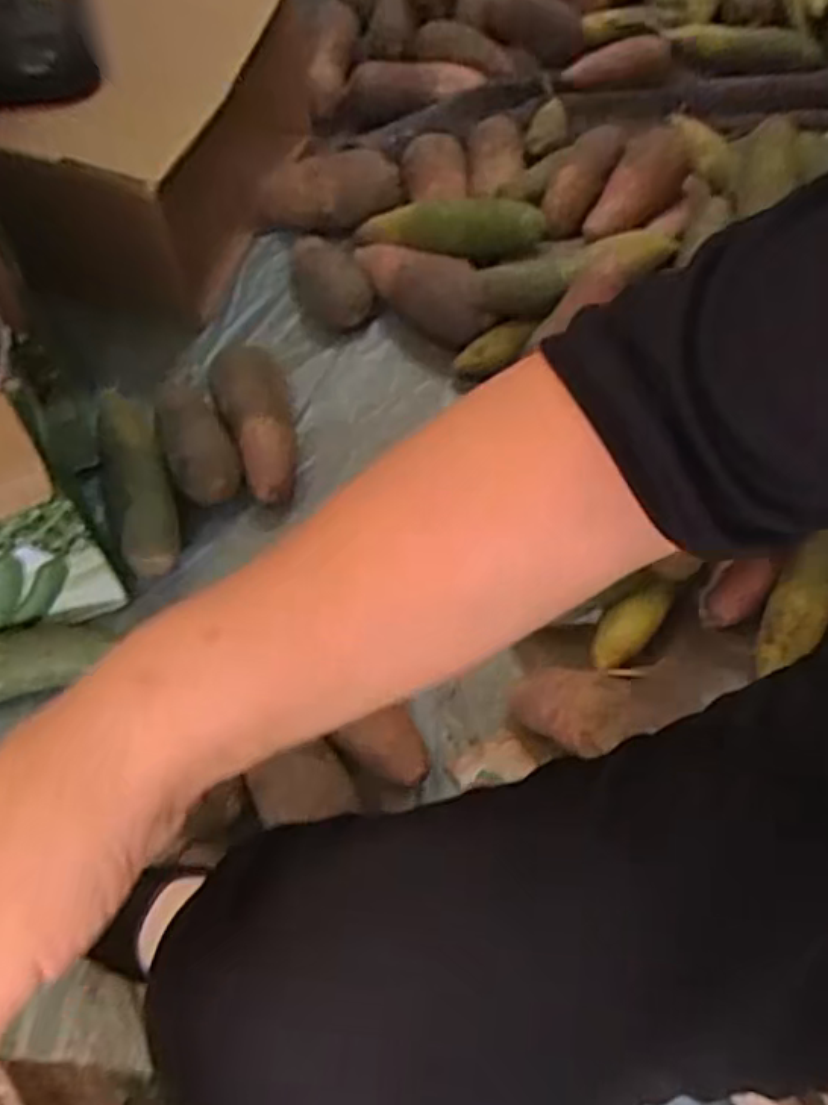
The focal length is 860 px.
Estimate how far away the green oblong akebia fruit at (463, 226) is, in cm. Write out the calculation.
Opposite edges: (356, 232), (547, 232)
Real size ≈ 20.6 cm
Size in the image = 547 - 356 = 191 px
Depth = focal length · real size / size in the image = 860 · 20.6 / 191 = 92.8 cm
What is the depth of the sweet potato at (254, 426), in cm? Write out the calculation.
Opposite edges: (230, 345), (290, 501)
Real size ≈ 16.2 cm
Size in the image = √((290 - 230)² + (501 - 345)²) = 167 px
Depth = focal length · real size / size in the image = 860 · 16.2 / 167 = 83.4 cm
